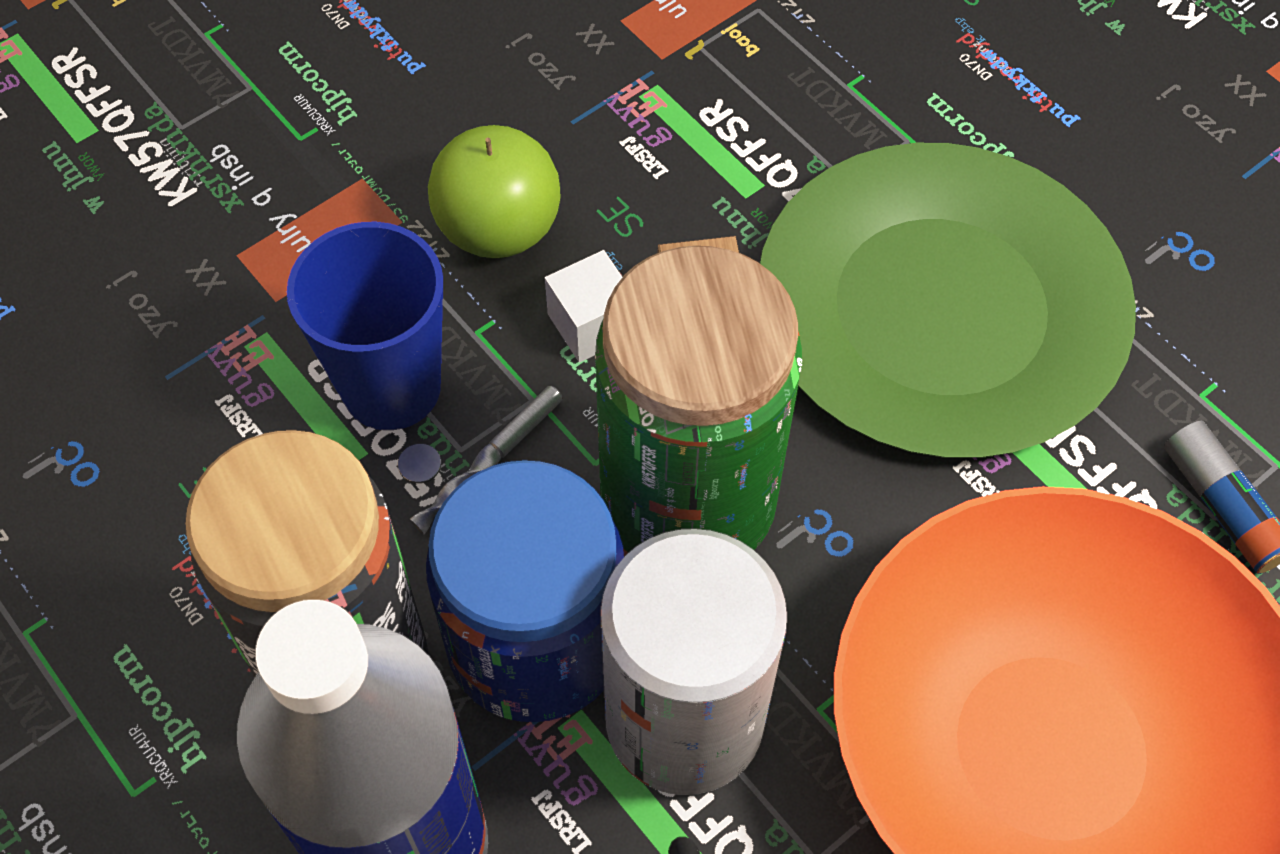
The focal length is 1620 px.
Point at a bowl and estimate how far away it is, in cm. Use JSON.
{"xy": [1063, 684], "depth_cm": 68.4}
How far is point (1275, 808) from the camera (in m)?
0.629
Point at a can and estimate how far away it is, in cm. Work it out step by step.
Position in the image: (690, 658)
Opposite edges: (603, 662), (778, 662)
Size in pixels = 778 - 603 = 175 px
Real size ~ 6.2 cm
Depth = focal length * real size / size in pixels = 1620 * 6.2 / 175 = 57.4 cm
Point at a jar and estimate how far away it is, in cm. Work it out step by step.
Position in the image: (523, 588)
Opposite edges: (426, 575), (601, 602)
Size in pixels = sqrt((601 - 426)**2 + (602 - 575)**2) = 177 px
Real size ~ 7.0 cm
Depth = focal length * real size / size in pixels = 1620 * 7.0 / 177 = 64.1 cm
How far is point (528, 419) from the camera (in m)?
0.739
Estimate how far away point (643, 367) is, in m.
0.590
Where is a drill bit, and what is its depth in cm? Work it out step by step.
Position in the image: (495, 449)
Opposite edges: (416, 527), (557, 390)
Size in pixels = sqrt((557 - 416)**2 + (527 - 390)**2) = 197 px
Real size ~ 9.1 cm
Depth = focal length * real size / size in pixels = 1620 * 9.1 / 197 = 74.8 cm
